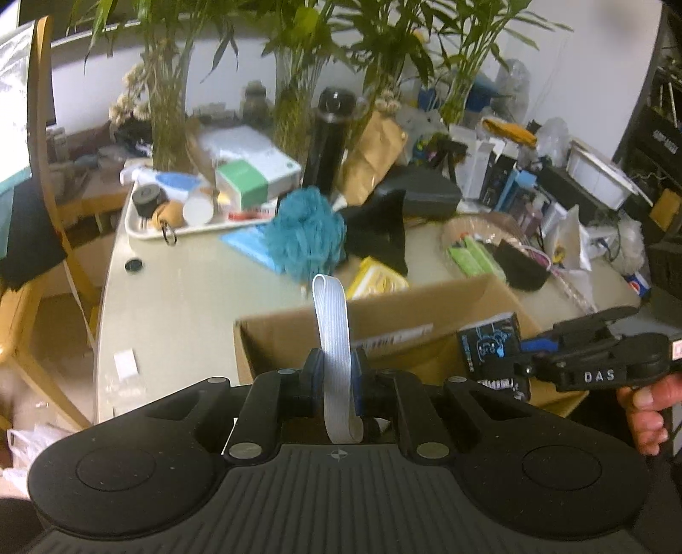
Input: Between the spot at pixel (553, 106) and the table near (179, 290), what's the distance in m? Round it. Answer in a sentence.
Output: In the real scene, the spot at pixel (553, 106) and the table near (179, 290) are separated by 1.60 metres, point to point.
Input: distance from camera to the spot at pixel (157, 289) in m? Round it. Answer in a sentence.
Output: In camera coordinates, the spot at pixel (157, 289) has a depth of 0.41 metres.
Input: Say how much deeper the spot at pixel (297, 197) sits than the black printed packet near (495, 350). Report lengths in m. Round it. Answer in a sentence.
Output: The depth offset of the spot at pixel (297, 197) relative to the black printed packet near (495, 350) is 0.20 metres.
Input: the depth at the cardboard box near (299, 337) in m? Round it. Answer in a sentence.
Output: The camera sees the cardboard box near (299, 337) at a depth of 0.24 metres.
